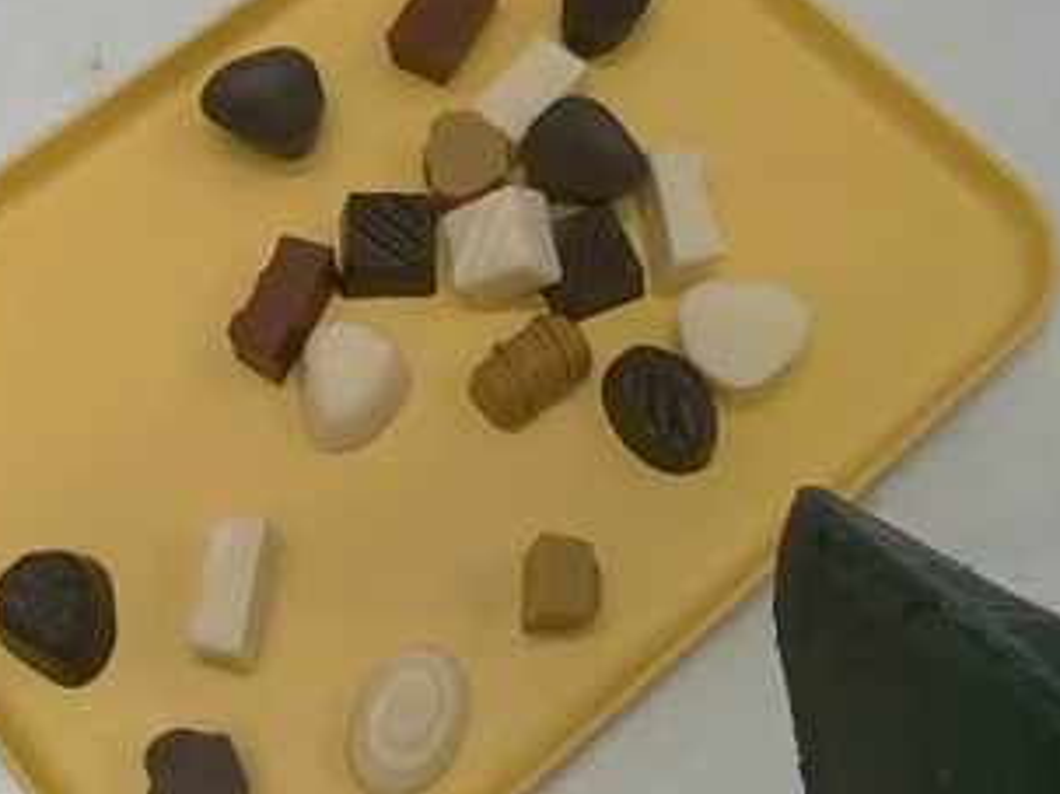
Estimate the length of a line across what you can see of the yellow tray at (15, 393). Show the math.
True span ≈ 22.0 cm
Edge pixels: (155, 67), (665, 662)
Apparent span = √((665 - 155)² + (662 - 67)²) = 784 px
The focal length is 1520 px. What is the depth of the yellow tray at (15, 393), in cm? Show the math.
Depth = focal length · true span / apparent span = 1520 · 22.0 / 784 = 42.7 cm
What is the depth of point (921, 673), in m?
0.107
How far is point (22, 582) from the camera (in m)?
0.372
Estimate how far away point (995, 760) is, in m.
0.094
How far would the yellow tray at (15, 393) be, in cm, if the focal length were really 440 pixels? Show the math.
Depth = focal length · true span / apparent span = 440 · 22.0 / 784 = 12.3 cm
